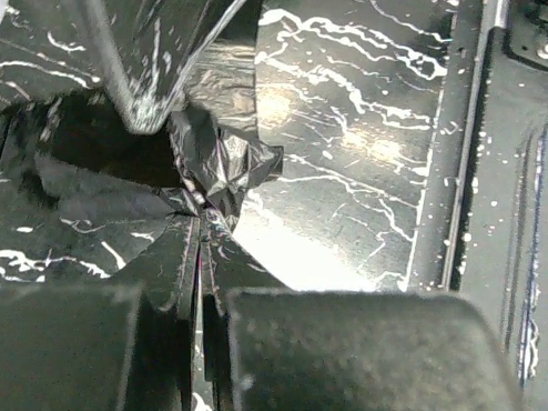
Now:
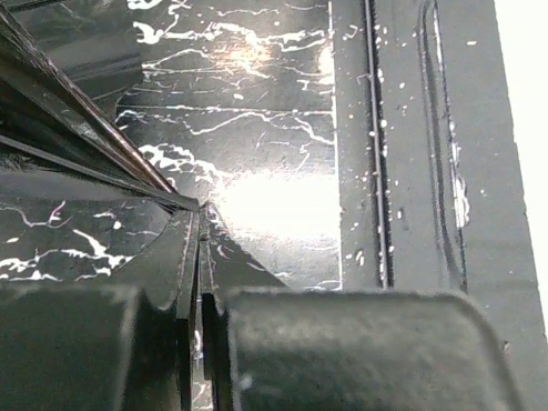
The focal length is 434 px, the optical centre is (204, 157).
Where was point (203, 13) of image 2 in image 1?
[313, 53]
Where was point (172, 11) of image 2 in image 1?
[281, 38]
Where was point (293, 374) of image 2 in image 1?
on the gripper
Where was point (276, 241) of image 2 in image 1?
hidden
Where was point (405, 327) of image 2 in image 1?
on the gripper
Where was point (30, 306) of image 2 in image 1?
on the gripper
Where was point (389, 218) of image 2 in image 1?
hidden
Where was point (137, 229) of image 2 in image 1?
hidden
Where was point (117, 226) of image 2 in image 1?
hidden
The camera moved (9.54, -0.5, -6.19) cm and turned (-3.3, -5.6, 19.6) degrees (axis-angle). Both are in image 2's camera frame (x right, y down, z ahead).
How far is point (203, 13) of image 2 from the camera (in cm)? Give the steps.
Same point in image 1: (313, 53)
Lens distortion: small
Without the rotation = (313, 53) rotated by (3.3, 5.6, -19.6) degrees = (313, -16)
Disparity in x = 313 − 203 = 110 px
Pixels from centre = 313 − 204 = 109 px
Depth = (focal length × move right − pixels from centre × move ahead) / disparity = (434 × 9.54 − 109 × (-6.19)) / 110 = (4140.36 − (-674.71)) / 110 = 4815.07 / 110 = 43.8 cm
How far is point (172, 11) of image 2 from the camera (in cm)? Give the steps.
Same point in image 1: (281, 38)
Lens distortion: small
Without the rotation = (281, 38) rotated by (3.3, 5.6, -19.6) degrees = (276, -18)
Disparity in x = 276 − 172 = 104 px
Pixels from centre = 276 − 204 = 72 px
Depth = (focal length × move right − pixels from centre × move ahead) / disparity = (434 × 9.54 − 72 × (-6.19)) / 104 = (4140.36 − (-445.68)) / 104 = 4586.04 / 104 = 44.1 cm
